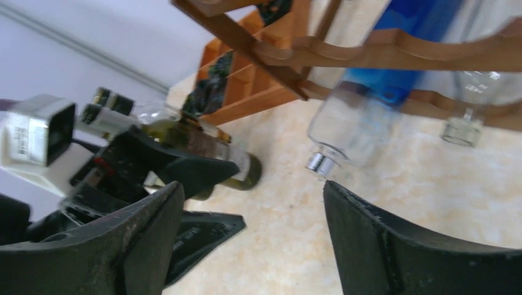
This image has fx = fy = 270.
Compared with the jaws, the wine bottle at pixel (109, 99) is off to the left.
The distance between the lens and the wine bottle at pixel (109, 99) is 40.4 centimeters.
The rack at pixel (392, 49) lies to the gripper's right.
Ignoring sideways offset, the rack at pixel (392, 49) is ahead of the fingertips along the gripper's pointing direction by 12.3 centimeters.
